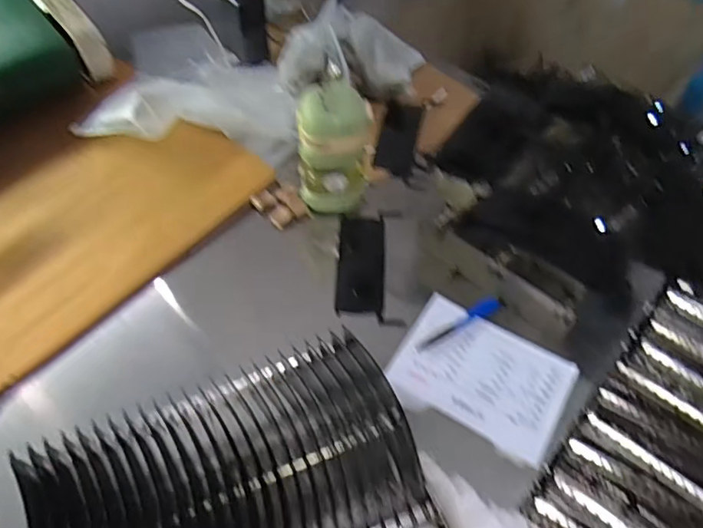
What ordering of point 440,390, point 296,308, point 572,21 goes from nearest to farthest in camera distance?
point 440,390, point 296,308, point 572,21

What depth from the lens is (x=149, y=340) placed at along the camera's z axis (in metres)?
0.623

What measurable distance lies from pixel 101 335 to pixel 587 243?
0.571 m

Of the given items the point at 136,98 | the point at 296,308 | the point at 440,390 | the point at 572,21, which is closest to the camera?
the point at 440,390

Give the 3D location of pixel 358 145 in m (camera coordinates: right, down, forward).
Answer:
(0.009, -0.143, 0.671)

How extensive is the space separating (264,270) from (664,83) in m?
1.530

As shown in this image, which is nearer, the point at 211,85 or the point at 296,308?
the point at 296,308

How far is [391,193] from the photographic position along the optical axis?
2.552ft

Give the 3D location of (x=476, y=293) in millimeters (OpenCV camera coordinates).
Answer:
(154, 36, 685)

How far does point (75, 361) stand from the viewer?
60.8cm

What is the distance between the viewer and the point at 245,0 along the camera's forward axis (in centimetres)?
80.9

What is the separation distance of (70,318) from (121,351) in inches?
3.18

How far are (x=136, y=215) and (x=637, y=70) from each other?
1619 millimetres

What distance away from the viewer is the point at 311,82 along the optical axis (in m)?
0.839

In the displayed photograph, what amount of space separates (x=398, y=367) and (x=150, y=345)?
27.8 centimetres

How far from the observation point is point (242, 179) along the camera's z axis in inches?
29.79

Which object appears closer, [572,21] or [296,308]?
[296,308]

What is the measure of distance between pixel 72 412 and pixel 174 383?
105 mm

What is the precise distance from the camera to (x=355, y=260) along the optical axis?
0.780 metres

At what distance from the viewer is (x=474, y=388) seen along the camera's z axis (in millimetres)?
597

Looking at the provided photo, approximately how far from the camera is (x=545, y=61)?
1.941 m

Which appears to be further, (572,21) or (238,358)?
(572,21)

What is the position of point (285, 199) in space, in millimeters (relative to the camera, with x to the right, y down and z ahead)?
(-89, -88, 751)
